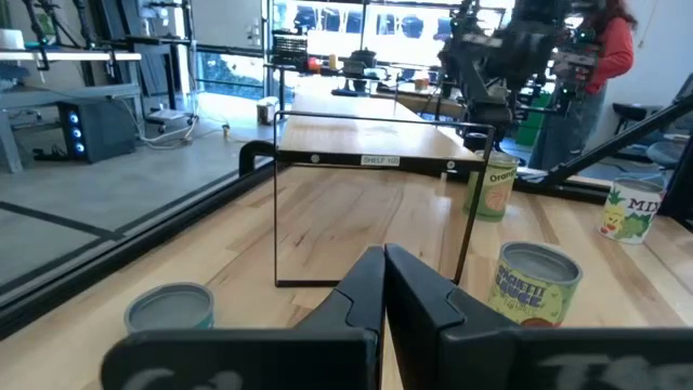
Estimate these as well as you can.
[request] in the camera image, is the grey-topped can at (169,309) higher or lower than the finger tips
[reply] lower
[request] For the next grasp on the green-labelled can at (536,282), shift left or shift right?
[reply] right
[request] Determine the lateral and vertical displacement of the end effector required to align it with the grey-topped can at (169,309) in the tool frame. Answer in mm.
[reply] 159 millimeters left, then 128 millimeters down
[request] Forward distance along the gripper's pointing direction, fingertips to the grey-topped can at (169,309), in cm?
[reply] 14.2 centimeters
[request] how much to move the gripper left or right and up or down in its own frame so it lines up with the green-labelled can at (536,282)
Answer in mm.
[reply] 135 millimeters right, then 98 millimeters down
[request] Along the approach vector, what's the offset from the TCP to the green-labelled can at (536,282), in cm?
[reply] 13.7 centimeters
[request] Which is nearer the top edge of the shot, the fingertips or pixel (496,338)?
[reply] the fingertips
